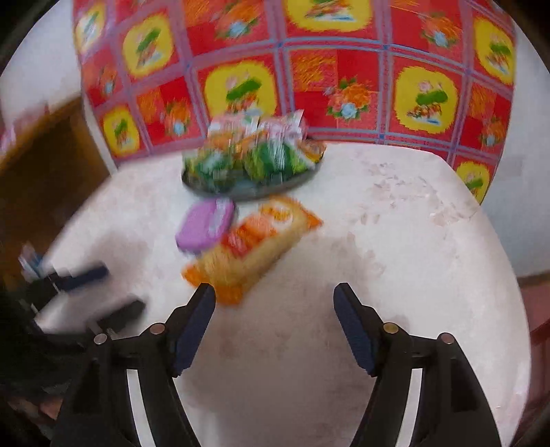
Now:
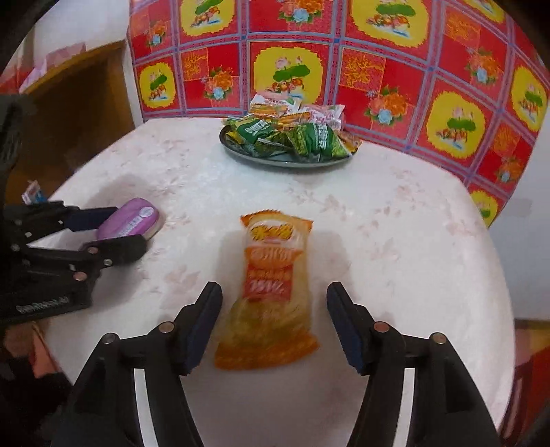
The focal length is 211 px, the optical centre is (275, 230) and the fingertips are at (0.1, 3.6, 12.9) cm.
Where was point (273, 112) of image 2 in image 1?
[231, 137]
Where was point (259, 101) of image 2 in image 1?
[216, 128]
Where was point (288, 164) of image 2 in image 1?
[252, 191]
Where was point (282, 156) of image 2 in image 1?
[245, 184]
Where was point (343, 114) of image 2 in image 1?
[304, 119]
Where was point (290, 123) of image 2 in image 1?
[248, 146]
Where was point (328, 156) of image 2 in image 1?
[290, 173]
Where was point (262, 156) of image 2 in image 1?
[224, 190]
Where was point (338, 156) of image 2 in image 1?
[299, 172]
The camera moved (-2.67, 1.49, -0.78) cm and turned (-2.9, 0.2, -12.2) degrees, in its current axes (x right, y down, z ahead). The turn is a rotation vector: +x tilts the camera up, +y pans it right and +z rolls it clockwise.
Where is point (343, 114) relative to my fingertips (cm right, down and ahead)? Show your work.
Match in image 1: (304, 119)
Lens distortion: too large to triangulate
Depth ≈ 25.6 cm
Right of the camera ≈ 9.6 cm
Down from the camera ≈ -16.5 cm
Offset = (right, down, depth) - fingertips = (9.6, -16.5, 25.6) - (0.1, 3.6, 12.9) = (9.5, -20.1, 12.7) cm
Between the fingers? no
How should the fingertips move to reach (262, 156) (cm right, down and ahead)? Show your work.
Match in image 1: (224, 190)
Lens distortion: small
Without the rotation = (224, 190) rotated by (2.9, -0.2, 12.2) degrees = (233, 169)
Parallax in x = 233 - 262 = -29 px
Pixels from centre = 233 - 275 = -42 px
Depth = (focal length · move right - pixels from centre · move ahead) / parallax = (211 · (-2.67) - (-42) · (-0.78)) / (-29) = (-563.37 - 32.76) / (-29) = -596.13 / (-29) = 20.6 cm
Right of the camera ≈ -1.4 cm
Down from the camera ≈ -7.5 cm
Offset = (right, down, depth) - fingertips = (-1.4, -7.5, 20.6) - (0.1, 3.6, 12.9) = (-1.5, -11.1, 7.7) cm
Between the fingers? no
